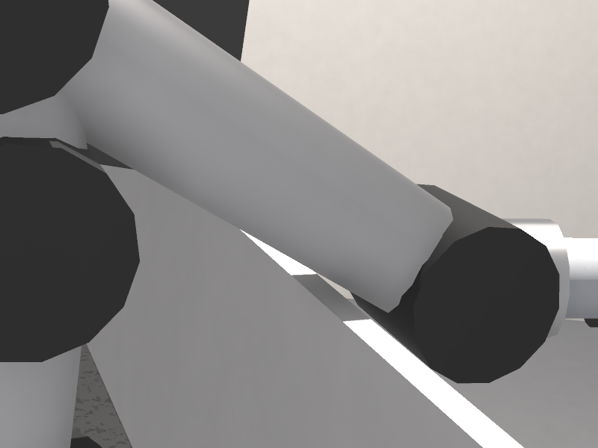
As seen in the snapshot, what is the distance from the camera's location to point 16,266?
17.22 inches

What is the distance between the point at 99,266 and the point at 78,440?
0.155m

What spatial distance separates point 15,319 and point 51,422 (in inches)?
2.84

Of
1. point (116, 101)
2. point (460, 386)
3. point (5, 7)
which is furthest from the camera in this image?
point (460, 386)

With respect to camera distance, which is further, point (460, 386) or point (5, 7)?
point (460, 386)

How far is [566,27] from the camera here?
13.193 feet

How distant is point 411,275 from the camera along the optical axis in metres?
0.586

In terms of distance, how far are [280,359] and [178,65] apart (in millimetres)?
234

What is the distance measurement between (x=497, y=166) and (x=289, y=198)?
3.699 m

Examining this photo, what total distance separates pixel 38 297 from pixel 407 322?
0.780 ft

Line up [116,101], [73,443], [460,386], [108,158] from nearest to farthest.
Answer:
1. [116,101]
2. [73,443]
3. [108,158]
4. [460,386]

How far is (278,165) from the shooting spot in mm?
515

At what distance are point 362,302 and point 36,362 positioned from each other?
261mm

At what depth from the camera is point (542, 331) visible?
621mm

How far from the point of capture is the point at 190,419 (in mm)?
806

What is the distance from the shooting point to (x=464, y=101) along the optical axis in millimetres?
4027

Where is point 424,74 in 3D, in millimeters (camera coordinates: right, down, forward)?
(503, -602, 3967)

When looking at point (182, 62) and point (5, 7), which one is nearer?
point (5, 7)

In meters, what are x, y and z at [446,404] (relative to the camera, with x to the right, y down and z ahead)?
(0.069, 0.084, 0.461)

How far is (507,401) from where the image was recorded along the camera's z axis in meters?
3.314

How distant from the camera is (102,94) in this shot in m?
0.459

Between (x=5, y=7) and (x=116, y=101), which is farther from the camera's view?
(x=116, y=101)

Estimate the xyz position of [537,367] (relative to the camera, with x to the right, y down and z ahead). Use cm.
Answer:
(88.9, 53.7, 368.8)
